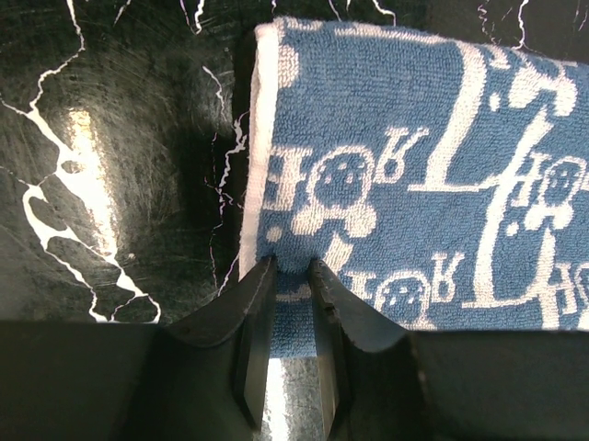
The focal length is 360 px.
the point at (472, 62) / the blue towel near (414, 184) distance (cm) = 4.7
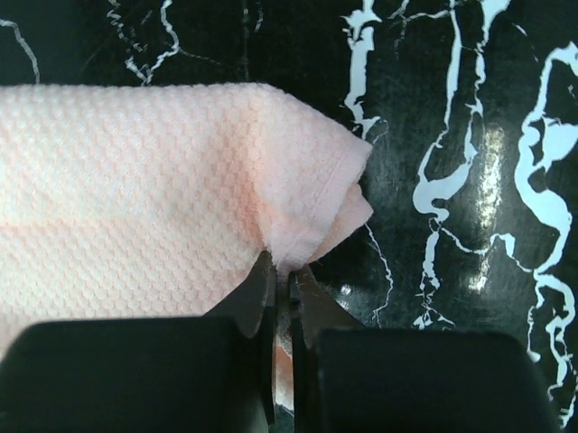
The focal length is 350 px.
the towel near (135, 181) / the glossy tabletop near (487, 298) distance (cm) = 15.5
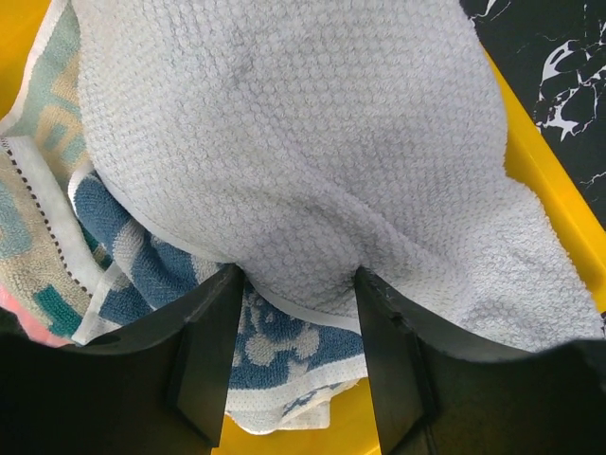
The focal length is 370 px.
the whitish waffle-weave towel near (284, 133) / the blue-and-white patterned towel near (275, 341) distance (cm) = 8.7
